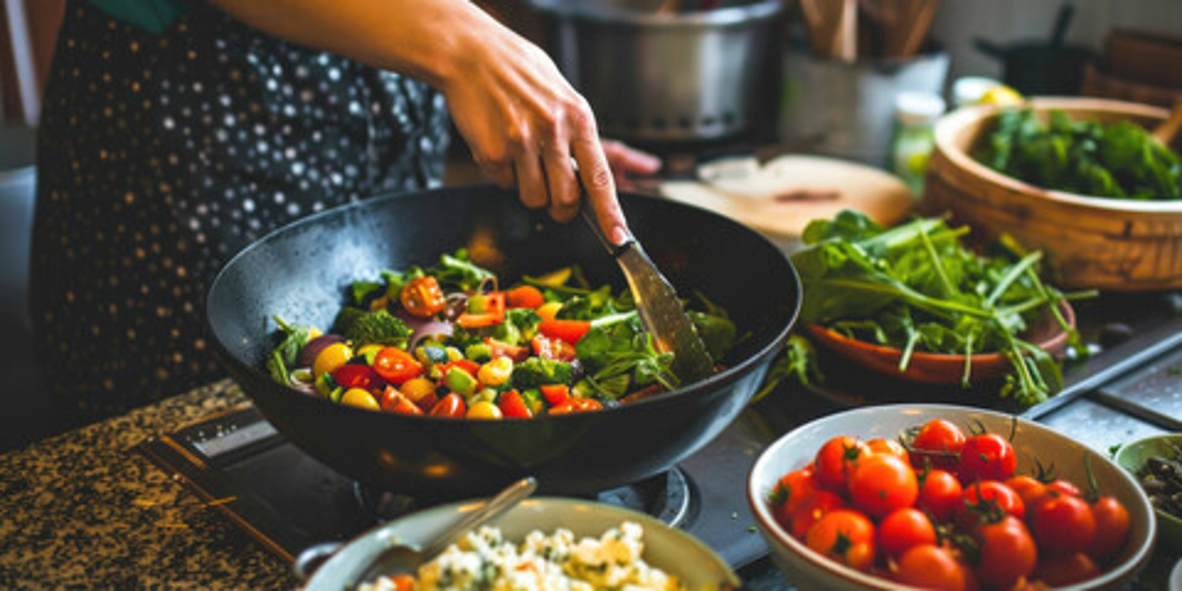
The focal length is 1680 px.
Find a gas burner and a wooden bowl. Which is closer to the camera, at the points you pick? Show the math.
Gas burner: pixel (626, 496), depth ≈ 92.1 cm
Wooden bowl: pixel (939, 360), depth ≈ 102.6 cm
Compare the depths: 92.1 < 102.6
Closer: gas burner
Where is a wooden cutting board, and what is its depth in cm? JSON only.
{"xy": [791, 193], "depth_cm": 133.7}
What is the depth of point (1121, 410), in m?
1.034
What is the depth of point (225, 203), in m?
1.152
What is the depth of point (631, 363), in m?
0.911
